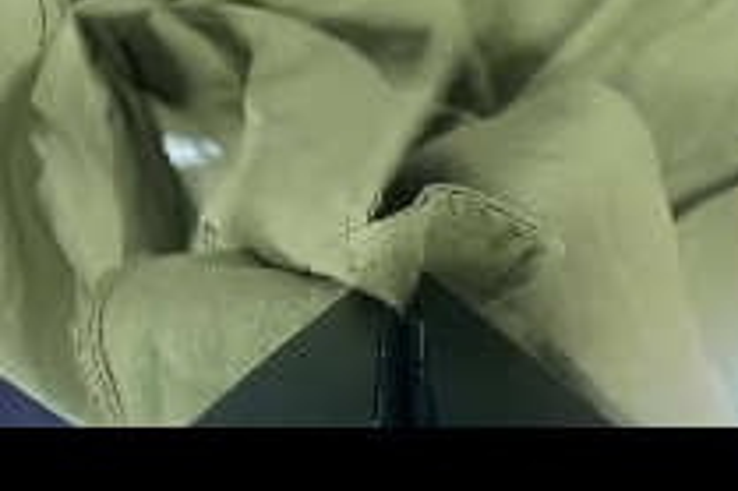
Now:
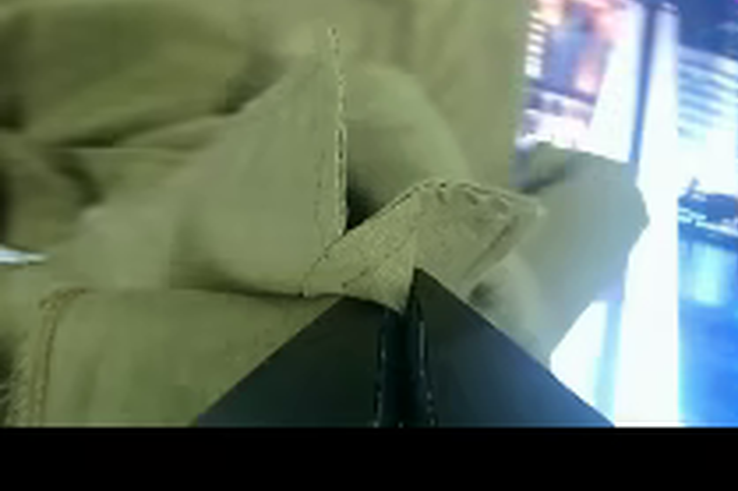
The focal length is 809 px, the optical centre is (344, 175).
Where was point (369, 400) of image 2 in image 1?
on the gripper
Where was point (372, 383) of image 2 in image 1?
on the gripper
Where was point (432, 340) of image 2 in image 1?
on the gripper
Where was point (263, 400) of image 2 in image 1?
on the gripper
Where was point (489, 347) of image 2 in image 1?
on the gripper
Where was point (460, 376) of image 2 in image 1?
on the gripper
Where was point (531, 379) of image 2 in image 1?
on the gripper
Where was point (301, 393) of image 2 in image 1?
on the gripper
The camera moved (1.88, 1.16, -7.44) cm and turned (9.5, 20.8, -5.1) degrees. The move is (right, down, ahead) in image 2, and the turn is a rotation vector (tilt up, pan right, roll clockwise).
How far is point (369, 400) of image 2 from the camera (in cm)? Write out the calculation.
Same point in image 1: it moves with the camera, so can't triangulate
Depth ≈ 10.9 cm
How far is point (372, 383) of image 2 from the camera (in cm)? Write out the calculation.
Same point in image 1: it moves with the camera, so can't triangulate
Depth ≈ 11.3 cm
